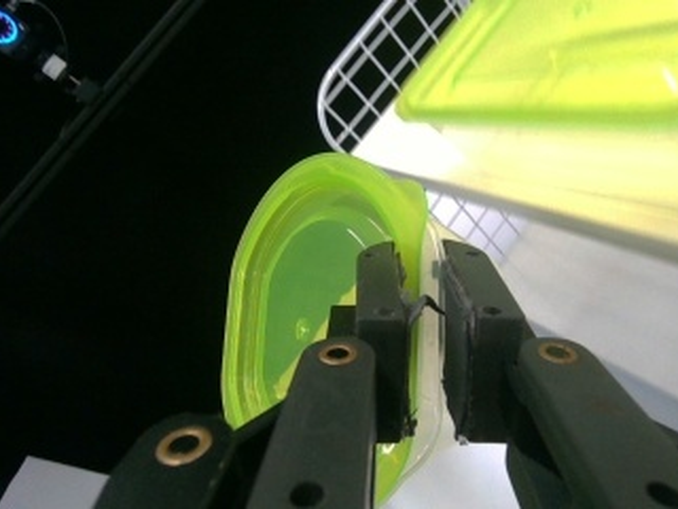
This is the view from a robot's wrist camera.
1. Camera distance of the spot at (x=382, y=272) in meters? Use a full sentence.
The distance between the camera and the spot at (x=382, y=272) comes out to 0.095 m.
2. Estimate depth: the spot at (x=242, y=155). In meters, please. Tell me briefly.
The depth at the spot at (x=242, y=155) is 1.153 m.
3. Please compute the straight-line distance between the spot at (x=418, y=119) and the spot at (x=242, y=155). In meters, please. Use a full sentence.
The segment joining the spot at (x=418, y=119) and the spot at (x=242, y=155) has a length of 1.018 m.
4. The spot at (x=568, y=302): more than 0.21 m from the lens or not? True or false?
true
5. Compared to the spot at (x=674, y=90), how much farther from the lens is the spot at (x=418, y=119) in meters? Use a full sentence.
Seen from the camera, the spot at (x=418, y=119) lies further off than the spot at (x=674, y=90) by about 0.086 m.
